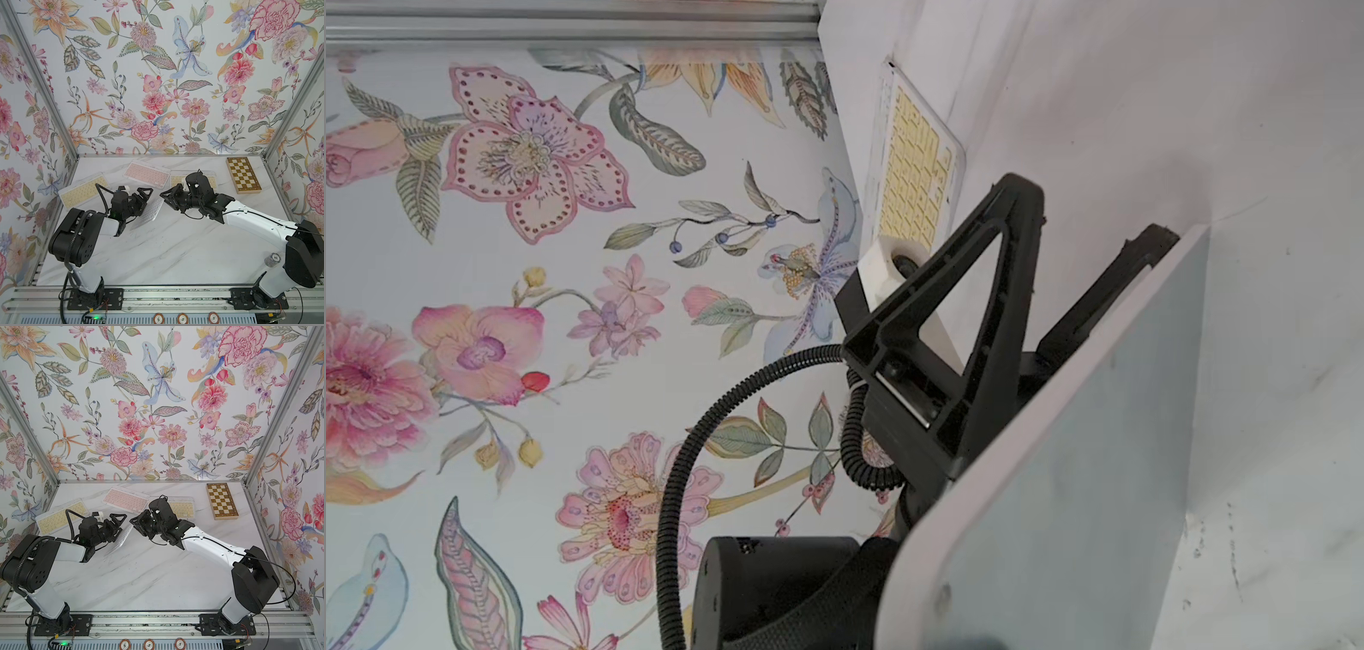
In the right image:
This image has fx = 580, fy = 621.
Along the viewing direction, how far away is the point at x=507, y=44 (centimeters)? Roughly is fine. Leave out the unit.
65
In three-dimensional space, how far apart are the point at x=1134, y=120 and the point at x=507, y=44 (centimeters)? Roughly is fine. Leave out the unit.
62
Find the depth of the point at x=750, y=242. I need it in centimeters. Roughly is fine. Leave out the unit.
69
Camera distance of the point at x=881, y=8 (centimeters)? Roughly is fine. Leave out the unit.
51
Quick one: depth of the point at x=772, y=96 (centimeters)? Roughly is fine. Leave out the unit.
72
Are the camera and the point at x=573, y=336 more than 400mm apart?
Yes
